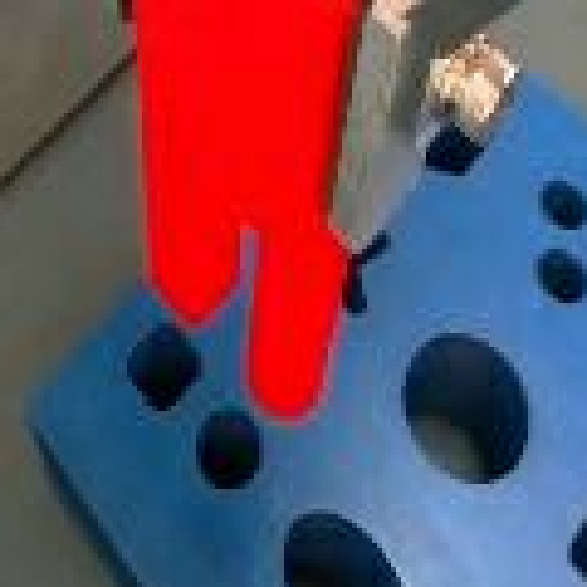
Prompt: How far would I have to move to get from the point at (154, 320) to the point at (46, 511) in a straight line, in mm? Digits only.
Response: 76

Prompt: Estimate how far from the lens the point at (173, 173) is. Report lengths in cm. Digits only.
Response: 17.2

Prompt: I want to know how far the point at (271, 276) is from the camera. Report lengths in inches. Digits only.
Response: 6.5

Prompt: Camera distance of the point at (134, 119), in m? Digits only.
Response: 0.383

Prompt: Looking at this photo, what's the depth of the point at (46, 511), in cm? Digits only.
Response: 29.8

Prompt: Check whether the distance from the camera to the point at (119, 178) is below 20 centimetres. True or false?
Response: False.

